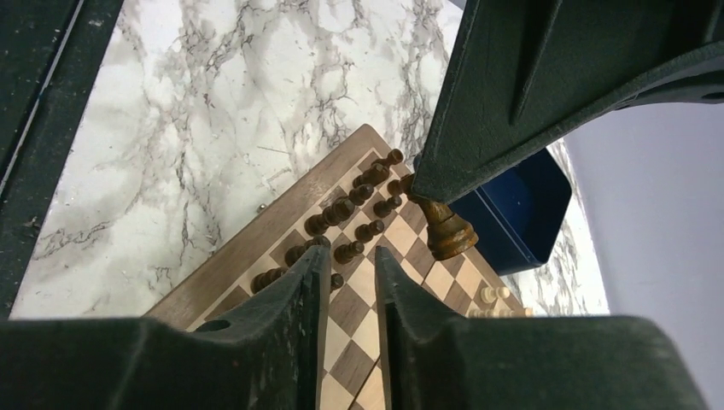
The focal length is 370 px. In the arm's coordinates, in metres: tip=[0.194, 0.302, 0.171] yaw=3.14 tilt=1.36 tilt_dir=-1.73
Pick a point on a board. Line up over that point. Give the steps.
Board: at (214, 288)
Where the gripper would land: (231, 310)
Error right in the picture ≈ -0.020 m
Error up in the picture ≈ 0.008 m
Picture right, in the arm's axes = (cos(yaw), sin(yaw)) = (cos(3.14), sin(3.14)) = (-1.000, 0.002)
Picture up, in the arm's axes = (-sin(yaw), cos(yaw)) = (-0.002, -1.000)
Move = error right × picture right + error up × picture up = -0.020 × (-1.000, 0.002) + 0.008 × (-0.002, -1.000) = (0.020, -0.008) m
Target = tip + move = (0.194, 0.302) + (0.020, -0.008) = (0.214, 0.294) m
Length of the move = √(0.020² + (-0.008)²) = 0.022 m
Lined up already (within 0.02 m)? 0.022 ≥ 0.02, so no
